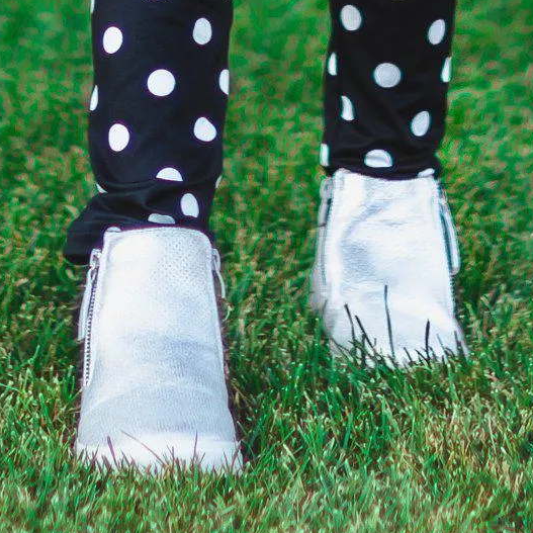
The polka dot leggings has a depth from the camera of 118 cm.
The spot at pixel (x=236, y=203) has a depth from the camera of 150 cm.
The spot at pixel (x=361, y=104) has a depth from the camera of 130 cm.
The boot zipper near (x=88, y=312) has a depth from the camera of 119 cm.
